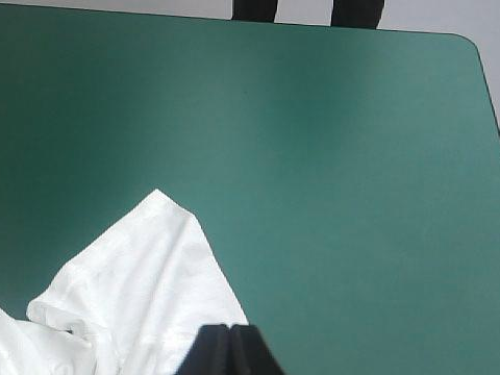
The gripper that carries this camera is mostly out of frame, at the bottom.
What's the approach distance from the fingertips to the T-shirt located at 48,355? Give it in millimeters. Number only.
286
The T-shirt located at 48,355 sits on which side of the fingers, left or right?
left
